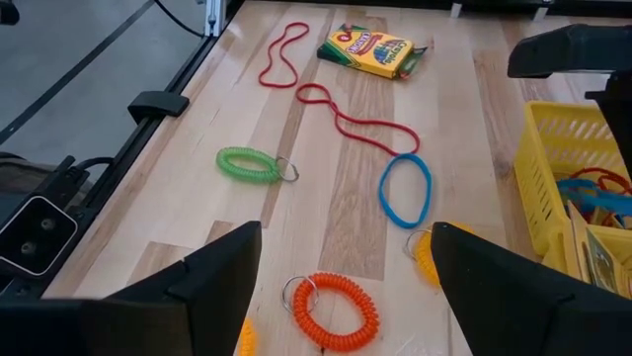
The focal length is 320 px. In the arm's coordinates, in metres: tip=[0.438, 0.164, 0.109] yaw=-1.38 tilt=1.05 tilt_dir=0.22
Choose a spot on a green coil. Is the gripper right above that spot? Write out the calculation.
Green coil: pixel (249, 163)
Going straight down, the gripper lands at: (341, 330)
Error right in the picture ~ -0.076 m
Error up in the picture ~ 0.138 m
Picture right, in the arm's axes = (cos(yaw), sin(yaw)) = (cos(-1.38), sin(-1.38)) = (0.190, -0.982)
Picture up, in the arm's axes = (-sin(yaw), cos(yaw)) = (0.982, 0.190)
Move = error right * picture right + error up * picture up = -0.076 * (0.190, -0.982) + 0.138 * (0.982, 0.190) = (0.121, 0.101) m
New position = tip + move = (0.438, 0.164) + (0.121, 0.101) = (0.559, 0.265) m
Length of the move = sqrt(0.121**2 + 0.101**2) = 0.158 m
Lined up (within 0.02 m)? 0.158 >= 0.02, so no
